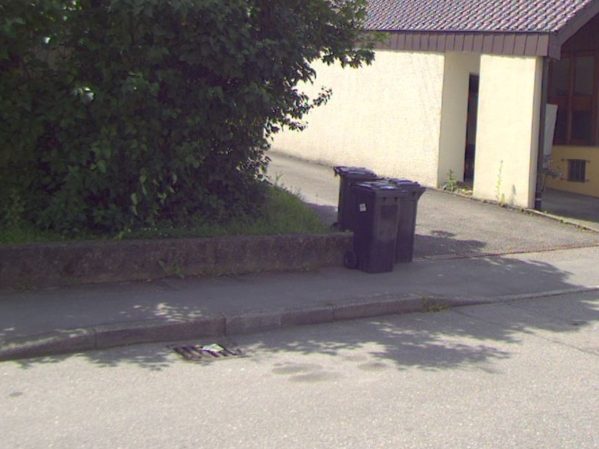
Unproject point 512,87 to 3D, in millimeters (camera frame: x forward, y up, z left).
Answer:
(12706, 2352, -3819)

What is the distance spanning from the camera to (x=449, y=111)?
14.9 metres

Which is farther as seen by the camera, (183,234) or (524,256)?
(524,256)

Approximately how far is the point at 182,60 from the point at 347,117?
10660 millimetres

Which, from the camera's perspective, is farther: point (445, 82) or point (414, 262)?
point (445, 82)

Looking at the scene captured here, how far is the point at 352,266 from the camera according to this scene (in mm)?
7986

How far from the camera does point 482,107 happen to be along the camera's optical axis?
13389 mm

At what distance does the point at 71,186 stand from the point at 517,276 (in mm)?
4865

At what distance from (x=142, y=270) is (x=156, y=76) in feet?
5.92

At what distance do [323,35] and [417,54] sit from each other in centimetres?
670

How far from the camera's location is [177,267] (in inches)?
288

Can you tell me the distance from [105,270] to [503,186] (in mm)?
8271

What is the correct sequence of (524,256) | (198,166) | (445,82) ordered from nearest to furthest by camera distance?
(198,166) → (524,256) → (445,82)

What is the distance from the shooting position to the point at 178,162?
7868 mm

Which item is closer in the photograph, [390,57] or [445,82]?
[445,82]

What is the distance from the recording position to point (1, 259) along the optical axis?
6.50 m

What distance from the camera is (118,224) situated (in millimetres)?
7334

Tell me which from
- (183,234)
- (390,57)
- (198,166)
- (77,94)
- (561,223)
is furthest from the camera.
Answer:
(390,57)

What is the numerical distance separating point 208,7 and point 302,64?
1.69 metres

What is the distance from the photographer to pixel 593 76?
1564 cm

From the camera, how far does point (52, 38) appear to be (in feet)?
21.5

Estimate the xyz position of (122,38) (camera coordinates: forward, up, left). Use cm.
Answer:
(680, 168, 167)

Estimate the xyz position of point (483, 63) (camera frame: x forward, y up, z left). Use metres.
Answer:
(13.35, 2.91, -3.48)
